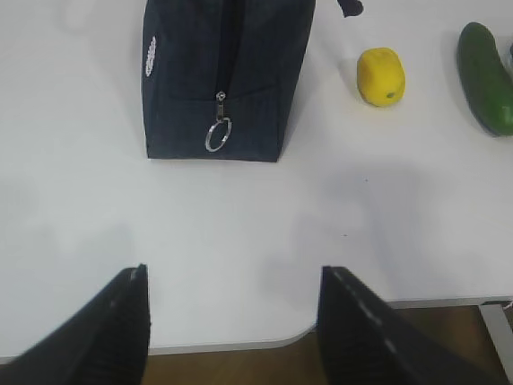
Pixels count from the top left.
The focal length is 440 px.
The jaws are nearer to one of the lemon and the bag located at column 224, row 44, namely the bag.
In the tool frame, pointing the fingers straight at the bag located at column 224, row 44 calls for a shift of 5 mm to the left and 52 mm up.
